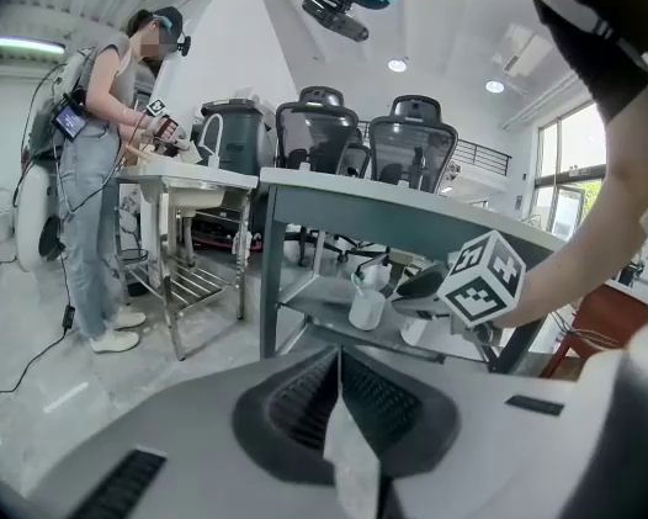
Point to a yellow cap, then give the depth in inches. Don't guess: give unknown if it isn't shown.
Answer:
unknown
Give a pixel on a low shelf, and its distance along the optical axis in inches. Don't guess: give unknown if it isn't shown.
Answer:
(309, 298), 22.4 inches
